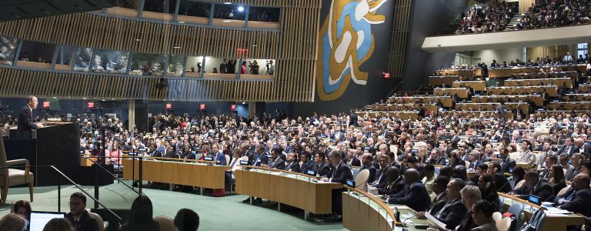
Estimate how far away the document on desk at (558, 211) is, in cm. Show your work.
Edges: (544, 212), (573, 212)
True size ≈ 31.0 cm
Size in the image = 573 - 544 = 29 px
Focal length ≈ 600 px
Depth = focal length * true size / size in the image = 600 * 31.0 / 29 = 641.4 cm
